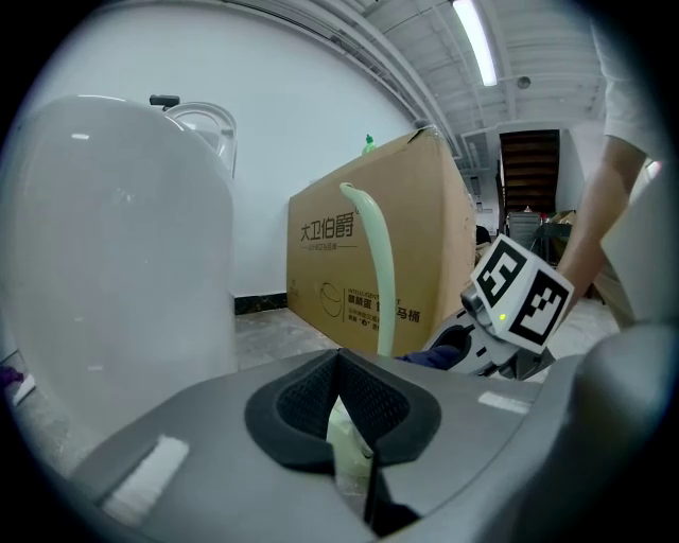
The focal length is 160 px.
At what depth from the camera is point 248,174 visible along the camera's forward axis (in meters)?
0.71

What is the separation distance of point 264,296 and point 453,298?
0.87 m

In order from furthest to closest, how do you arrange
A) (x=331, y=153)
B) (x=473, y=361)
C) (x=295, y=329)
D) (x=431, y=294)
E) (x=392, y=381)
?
1. (x=331, y=153)
2. (x=295, y=329)
3. (x=431, y=294)
4. (x=473, y=361)
5. (x=392, y=381)

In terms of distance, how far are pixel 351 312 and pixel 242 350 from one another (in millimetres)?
394

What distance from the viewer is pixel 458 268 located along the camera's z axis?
0.34 metres

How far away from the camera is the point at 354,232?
0.47 meters

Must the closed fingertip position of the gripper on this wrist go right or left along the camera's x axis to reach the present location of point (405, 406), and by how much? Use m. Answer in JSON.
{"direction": "right", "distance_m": 0.018}

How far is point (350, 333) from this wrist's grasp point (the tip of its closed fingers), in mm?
427

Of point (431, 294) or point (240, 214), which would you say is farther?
point (240, 214)

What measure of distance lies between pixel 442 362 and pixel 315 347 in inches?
18.31

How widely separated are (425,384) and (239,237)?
2.952 ft

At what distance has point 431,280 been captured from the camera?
12.39 inches

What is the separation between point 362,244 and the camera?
0.45m

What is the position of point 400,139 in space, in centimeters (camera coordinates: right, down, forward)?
(15.6, -34.0, 33.0)

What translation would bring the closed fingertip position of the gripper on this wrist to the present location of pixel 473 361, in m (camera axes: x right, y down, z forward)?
(0.125, 0.036, 0.009)

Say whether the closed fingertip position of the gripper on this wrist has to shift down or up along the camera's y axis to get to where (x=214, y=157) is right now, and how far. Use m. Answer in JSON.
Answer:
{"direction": "up", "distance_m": 0.167}

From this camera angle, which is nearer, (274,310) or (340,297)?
(340,297)

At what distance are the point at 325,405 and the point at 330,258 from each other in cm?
50.2

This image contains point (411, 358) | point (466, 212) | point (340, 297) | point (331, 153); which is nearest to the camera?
point (411, 358)

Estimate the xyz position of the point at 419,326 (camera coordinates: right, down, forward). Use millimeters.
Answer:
(183, 127, 336)

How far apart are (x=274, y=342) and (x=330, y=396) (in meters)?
0.55

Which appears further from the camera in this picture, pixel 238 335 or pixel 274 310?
pixel 274 310

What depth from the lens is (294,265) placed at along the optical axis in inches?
32.35

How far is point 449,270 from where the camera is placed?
1.002 ft

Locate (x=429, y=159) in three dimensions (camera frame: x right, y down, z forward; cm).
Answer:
(19.9, -25.0, 28.8)

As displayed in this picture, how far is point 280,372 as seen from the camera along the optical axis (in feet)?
0.24

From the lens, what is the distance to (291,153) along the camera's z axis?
0.83 metres
